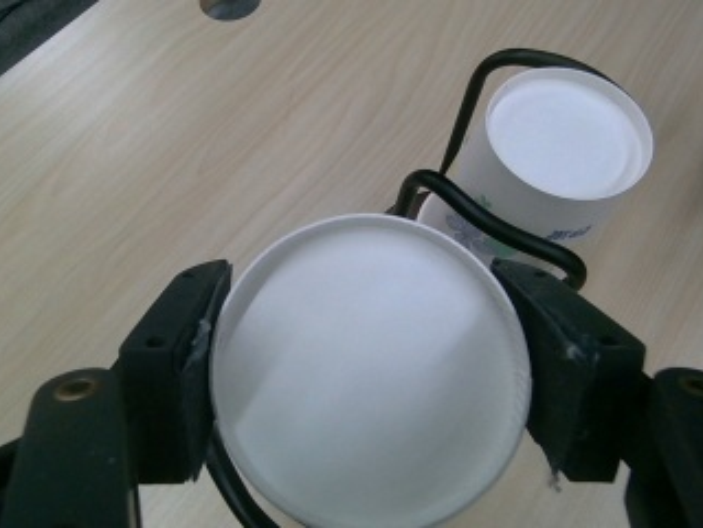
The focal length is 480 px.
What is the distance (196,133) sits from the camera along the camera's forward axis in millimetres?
320

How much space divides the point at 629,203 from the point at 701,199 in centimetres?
4.7

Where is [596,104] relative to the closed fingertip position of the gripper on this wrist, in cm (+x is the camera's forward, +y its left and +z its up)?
(5.4, -8.2, 6.2)

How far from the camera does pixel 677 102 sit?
350 mm

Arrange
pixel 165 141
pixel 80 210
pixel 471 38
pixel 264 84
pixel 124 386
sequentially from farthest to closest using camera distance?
pixel 471 38, pixel 264 84, pixel 165 141, pixel 80 210, pixel 124 386

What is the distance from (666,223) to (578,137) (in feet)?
0.640

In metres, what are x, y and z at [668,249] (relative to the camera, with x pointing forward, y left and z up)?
(0.306, -0.194, 0.009)

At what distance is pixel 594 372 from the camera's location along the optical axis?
69 millimetres

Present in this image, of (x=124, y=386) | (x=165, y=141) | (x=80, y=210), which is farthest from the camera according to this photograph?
(x=165, y=141)

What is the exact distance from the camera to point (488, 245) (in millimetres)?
182

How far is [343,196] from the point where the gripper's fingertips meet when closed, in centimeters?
19.9

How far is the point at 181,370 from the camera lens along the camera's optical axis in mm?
69

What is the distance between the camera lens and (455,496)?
0.243ft

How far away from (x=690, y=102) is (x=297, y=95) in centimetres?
27.6

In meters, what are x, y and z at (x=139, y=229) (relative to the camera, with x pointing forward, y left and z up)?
(0.290, 0.134, 0.021)

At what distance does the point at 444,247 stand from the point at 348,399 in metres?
0.029

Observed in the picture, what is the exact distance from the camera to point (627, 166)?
15.5cm

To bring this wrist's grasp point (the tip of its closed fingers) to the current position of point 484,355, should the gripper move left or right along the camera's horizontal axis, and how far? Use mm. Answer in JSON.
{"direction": "right", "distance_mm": 20}

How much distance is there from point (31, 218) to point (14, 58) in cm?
119.4

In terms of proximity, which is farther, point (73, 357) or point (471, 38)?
point (471, 38)

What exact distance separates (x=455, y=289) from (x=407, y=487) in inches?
1.25

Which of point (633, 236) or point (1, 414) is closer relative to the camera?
point (1, 414)

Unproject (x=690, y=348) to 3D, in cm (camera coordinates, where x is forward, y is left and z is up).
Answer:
(28.3, -19.1, -4.8)

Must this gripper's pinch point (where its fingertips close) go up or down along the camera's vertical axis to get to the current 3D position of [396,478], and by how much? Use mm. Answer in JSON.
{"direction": "down", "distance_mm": 26}

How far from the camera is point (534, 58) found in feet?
0.633

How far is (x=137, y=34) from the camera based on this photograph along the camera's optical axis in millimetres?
352

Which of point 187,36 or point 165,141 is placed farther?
point 187,36
